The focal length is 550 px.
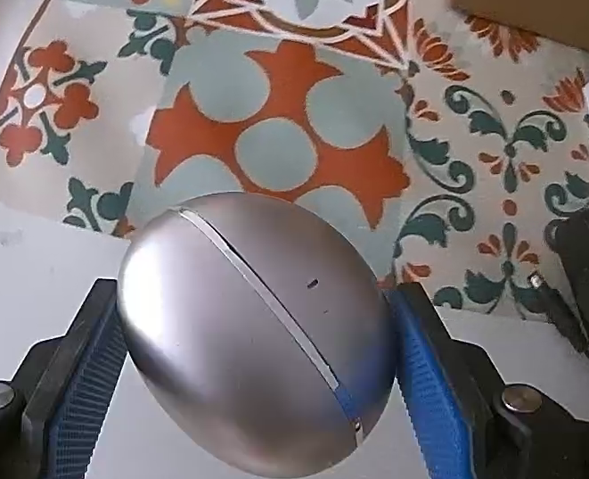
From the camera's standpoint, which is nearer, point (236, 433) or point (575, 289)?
point (236, 433)

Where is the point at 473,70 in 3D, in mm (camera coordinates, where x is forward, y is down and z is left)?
(214, -69, -77)

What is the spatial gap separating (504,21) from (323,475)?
0.197 metres

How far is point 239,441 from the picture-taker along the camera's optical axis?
101mm

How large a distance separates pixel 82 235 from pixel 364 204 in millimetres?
96

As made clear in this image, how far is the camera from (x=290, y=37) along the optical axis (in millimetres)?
204

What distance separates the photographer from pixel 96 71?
187 millimetres

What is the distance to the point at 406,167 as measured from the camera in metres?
0.195

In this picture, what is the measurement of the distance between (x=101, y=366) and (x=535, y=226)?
165 mm

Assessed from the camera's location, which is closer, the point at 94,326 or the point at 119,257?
the point at 94,326

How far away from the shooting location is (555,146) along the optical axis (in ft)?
0.688

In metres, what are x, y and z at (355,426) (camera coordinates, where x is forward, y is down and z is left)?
(0.103, 0.037, -0.012)

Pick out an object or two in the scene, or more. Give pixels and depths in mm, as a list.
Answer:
- silver egg [255,333]: 99 mm

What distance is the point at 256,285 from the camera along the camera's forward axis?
0.101 metres

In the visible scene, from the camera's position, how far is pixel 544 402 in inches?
3.15

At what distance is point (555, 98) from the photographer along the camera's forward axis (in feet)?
0.713

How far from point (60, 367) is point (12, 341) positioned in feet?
0.285

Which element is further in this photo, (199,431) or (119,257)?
(119,257)
